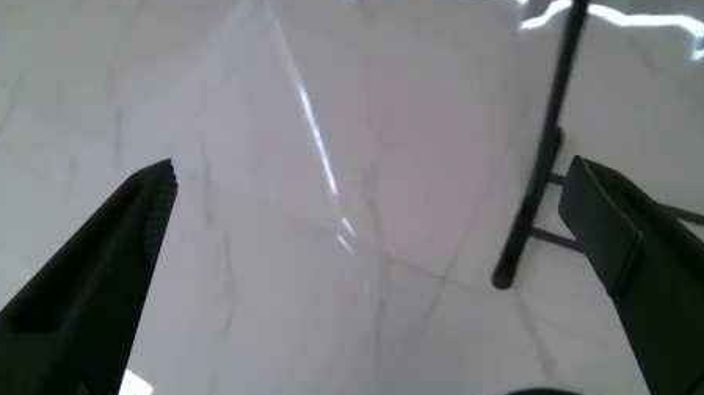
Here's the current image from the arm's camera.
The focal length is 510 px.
Operator: How far is the spot at column 673, row 46 from where the picture was taken? Round it. Don't use digits.
Robot: one hundred twenty-seven centimetres
Operator: Estimate depth: the spot at column 72, row 207. Round it. Don't use digits.
Robot: one hundred thirty-two centimetres
Operator: Give me the depth of the spot at column 502, row 391. Round it. Don't use digits.
Robot: ninety-six centimetres
Operator: Which sits closer to the camera, the spot at column 386, row 19 or the spot at column 224, row 193, in this frame?
Robot: the spot at column 224, row 193
